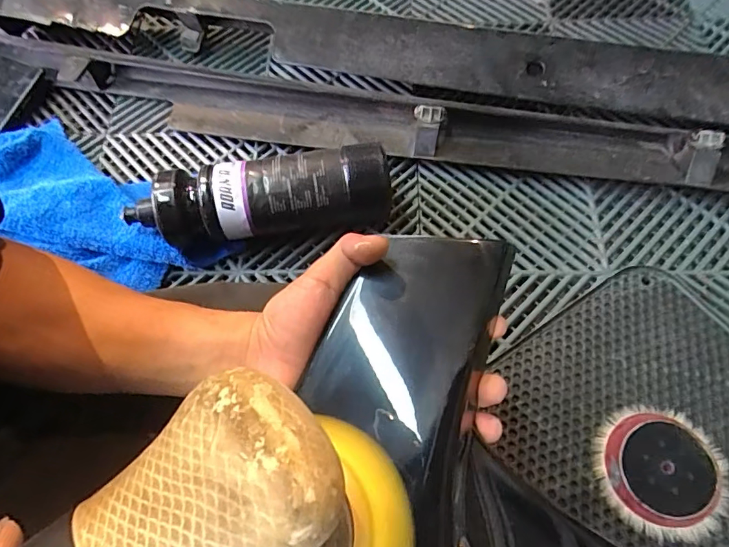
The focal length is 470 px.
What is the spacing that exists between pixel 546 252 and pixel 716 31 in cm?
43.4

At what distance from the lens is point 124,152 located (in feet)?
1.936

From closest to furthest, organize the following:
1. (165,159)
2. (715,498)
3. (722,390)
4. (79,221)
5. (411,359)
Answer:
(411,359) < (715,498) < (722,390) < (79,221) < (165,159)

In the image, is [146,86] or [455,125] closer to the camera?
[455,125]

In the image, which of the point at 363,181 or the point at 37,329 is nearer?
the point at 37,329

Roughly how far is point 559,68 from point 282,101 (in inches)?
13.48

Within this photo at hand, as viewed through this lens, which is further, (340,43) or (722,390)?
(340,43)

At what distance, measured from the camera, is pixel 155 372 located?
0.297m

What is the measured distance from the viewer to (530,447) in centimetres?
41.7

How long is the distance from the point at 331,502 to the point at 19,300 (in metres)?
0.275

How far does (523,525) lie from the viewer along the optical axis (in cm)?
26.1

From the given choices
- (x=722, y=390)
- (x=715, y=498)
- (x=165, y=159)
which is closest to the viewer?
(x=715, y=498)

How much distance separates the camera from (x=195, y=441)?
13.8 cm

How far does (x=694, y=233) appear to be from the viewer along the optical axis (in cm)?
51.9

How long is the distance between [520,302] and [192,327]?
1.086ft

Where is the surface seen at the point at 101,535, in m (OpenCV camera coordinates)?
(-0.077, 0.077, 0.135)

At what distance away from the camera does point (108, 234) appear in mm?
502

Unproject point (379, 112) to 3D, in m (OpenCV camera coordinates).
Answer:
(0.019, -0.201, 0.588)

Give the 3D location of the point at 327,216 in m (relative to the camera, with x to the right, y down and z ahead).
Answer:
(-0.039, -0.059, 0.491)

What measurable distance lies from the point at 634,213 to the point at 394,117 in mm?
300

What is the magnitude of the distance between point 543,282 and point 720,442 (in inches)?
8.12

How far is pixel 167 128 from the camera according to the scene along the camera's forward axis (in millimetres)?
594

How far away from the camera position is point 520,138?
0.551 m
